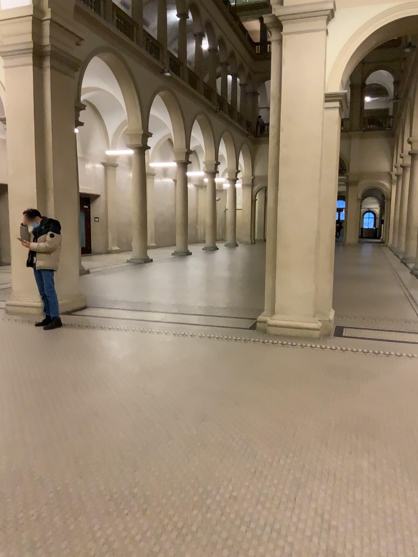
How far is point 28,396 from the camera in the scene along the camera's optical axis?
4.01m

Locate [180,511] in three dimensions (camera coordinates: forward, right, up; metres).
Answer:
(2.47, -0.15, -1.28)

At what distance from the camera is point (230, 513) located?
2455 millimetres

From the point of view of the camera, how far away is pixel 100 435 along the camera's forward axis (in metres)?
3.31

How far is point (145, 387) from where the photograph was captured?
4.27 metres

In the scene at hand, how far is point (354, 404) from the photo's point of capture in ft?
12.8

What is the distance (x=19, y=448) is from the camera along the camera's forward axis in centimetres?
311

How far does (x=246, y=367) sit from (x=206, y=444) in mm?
1723

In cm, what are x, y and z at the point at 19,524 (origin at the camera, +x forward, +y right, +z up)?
(236, -96, -128)

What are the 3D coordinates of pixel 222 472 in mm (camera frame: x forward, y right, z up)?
(2848, 86, -1231)

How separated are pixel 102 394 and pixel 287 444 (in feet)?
5.68

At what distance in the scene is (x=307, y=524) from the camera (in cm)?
237

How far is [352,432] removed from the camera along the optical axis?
11.1 ft

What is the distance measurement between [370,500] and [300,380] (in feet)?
6.26

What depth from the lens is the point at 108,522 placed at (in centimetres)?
237
